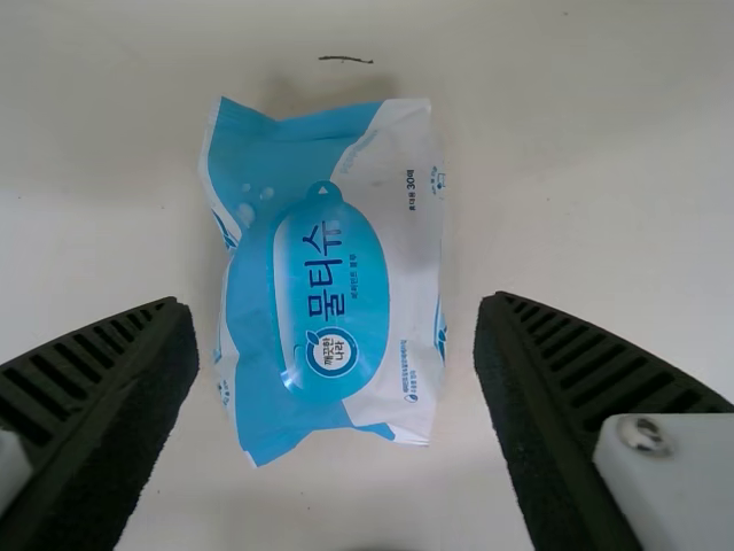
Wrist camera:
how far away is the spot at pixel (381,218) from the camera in this shot
Measure in cm. Digits only.
15.0
Next, the distance between the spot at pixel (346,162) and the blue-white wet wipes pack located at (327,287). Measure in cm. Digits only.
4.2
Tell me how far it is between the spot at pixel (634,117) and the spot at pixel (12,142). Measure in cm. Digits only.
26.8
Can you tell me whether the spot at pixel (224,116) or the spot at pixel (603,67) is closer to the camera?
spot at pixel (224,116)
Quick one: depth of the blue-white wet wipes pack located at (327,287)? Measure in cm. Digits only.
14.9
Now determine: the spot at pixel (12,142) or the spot at pixel (346,162), which is farther from the camera?
spot at pixel (12,142)
Measure how far the spot at pixel (224,116) and the spot at pixel (39,459) are from each other. Measure in cm. Digits only.
12.1
